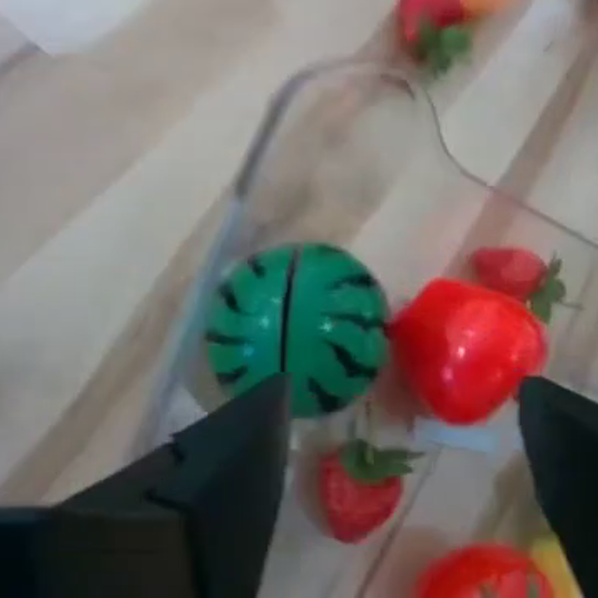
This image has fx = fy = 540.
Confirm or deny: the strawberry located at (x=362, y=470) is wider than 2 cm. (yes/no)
yes
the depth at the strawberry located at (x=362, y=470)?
19.8 cm or so.
